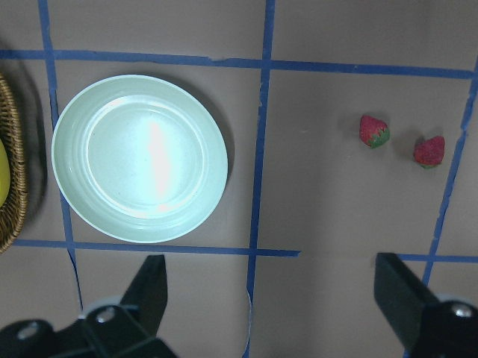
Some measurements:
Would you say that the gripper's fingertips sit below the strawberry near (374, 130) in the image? Yes.
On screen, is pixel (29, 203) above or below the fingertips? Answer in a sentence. In the image, pixel (29, 203) is above the fingertips.
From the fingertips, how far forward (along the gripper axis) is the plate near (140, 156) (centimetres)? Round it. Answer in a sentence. In the gripper's forward direction, the gap from the tips to the plate near (140, 156) measures 26 centimetres.
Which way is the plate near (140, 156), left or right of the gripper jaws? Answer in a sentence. In the photo, the plate near (140, 156) is found to the left of the gripper.
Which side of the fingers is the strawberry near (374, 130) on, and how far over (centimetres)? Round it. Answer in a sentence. To line the gripper up with the strawberry near (374, 130), it needs to move 13 centimetres to the right.
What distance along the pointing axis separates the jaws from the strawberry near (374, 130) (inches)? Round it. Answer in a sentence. Along where the gripper points, the separation between its tips and the strawberry near (374, 130) is 9 inches.
